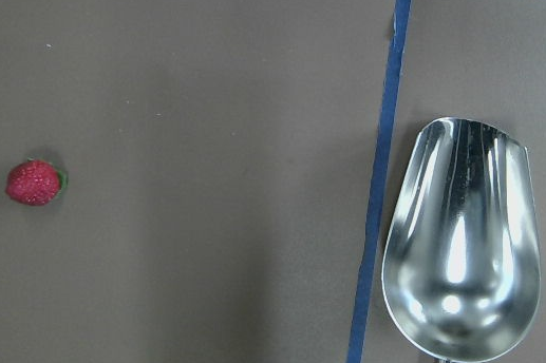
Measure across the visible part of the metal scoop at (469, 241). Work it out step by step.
Actual size: about 9.4 cm
Opposite edges: (388, 241), (537, 241)
Size in the image = 537 - 388 = 149 px
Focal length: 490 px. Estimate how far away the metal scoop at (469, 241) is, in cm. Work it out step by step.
Distance = focal length * actual size / size in the image = 490 * 9.4 / 149 = 30.9 cm
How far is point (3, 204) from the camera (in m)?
0.35
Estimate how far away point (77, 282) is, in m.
0.35
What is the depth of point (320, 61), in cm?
33.4
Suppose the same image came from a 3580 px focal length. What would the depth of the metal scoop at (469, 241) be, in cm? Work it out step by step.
Distance = focal length * actual size / size in the image = 3580 * 9.4 / 149 = 225.9 cm
